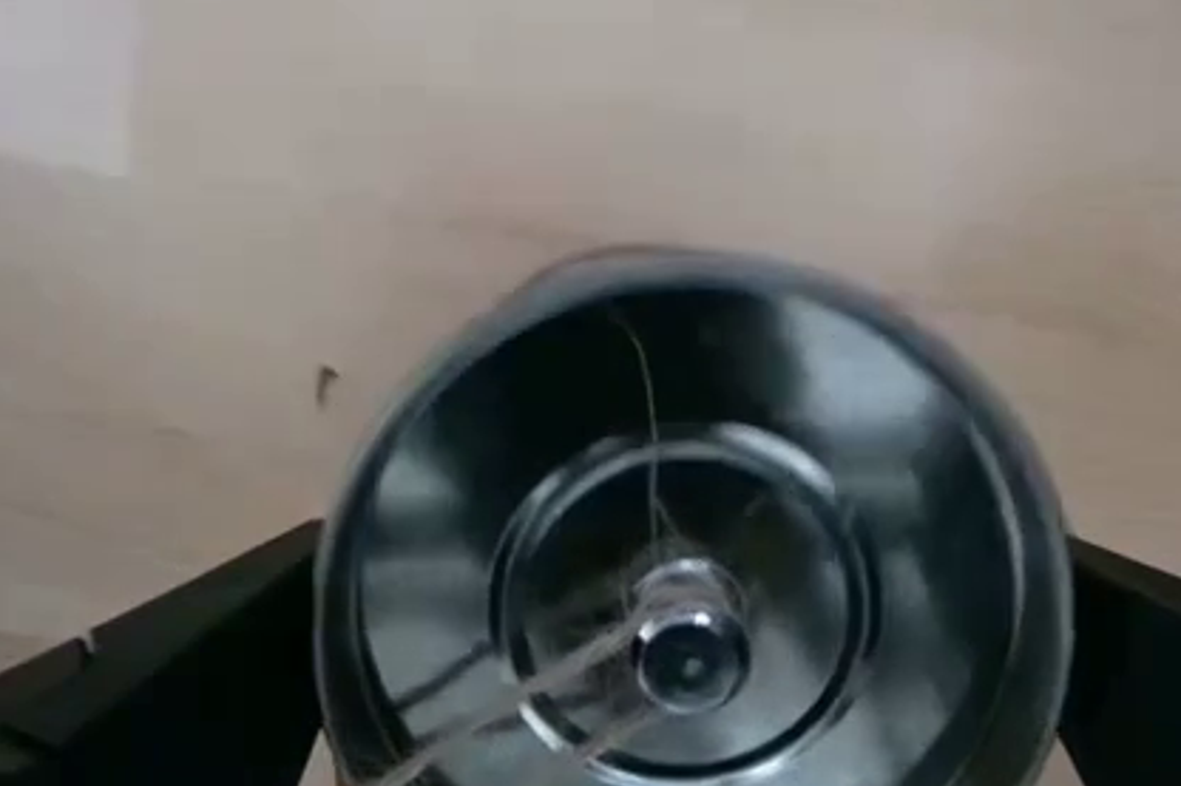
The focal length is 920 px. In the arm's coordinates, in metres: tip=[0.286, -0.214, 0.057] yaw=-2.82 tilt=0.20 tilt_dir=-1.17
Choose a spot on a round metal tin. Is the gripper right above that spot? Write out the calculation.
Round metal tin: at (685, 625)
Going straight down, the gripper lands at: (692, 570)
Offset right in the image ~ -0.002 m
Offset up in the image ~ 0.003 m
Image right, in the arm's axes = (cos(yaw), sin(yaw)) = (cos(-2.82), sin(-2.82)) = (-0.949, -0.316)
Image up, in the arm's axes = (-sin(yaw), cos(yaw)) = (0.316, -0.949)
Move = offset right * image right + offset up * image up = -0.002 * (-0.949, -0.316) + 0.003 * (0.316, -0.949) = (0.003, -0.002) m
Goal = tip + move = (0.286, -0.214) + (0.003, -0.002) = (0.289, -0.216) m
Length of the move = sqrt(0.003**2 + (-0.002)**2) = 0.004 m
Lined up (within 0.02 m)? 0.004 < 0.02, so yes
